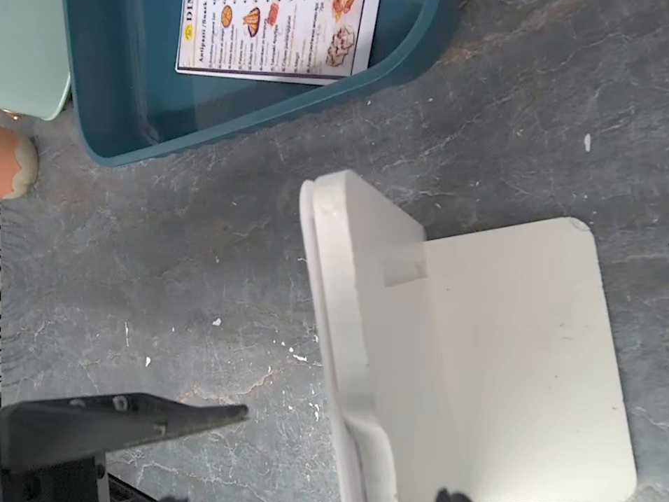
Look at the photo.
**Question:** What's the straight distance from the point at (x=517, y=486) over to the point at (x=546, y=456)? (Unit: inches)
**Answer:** roughly 1.0 in

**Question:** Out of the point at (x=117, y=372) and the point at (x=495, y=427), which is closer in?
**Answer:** Looks like the point at (x=495, y=427).

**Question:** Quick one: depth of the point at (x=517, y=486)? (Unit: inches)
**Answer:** The depth is 11.5 in.

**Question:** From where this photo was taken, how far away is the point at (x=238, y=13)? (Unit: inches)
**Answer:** Close to 15.6 in.

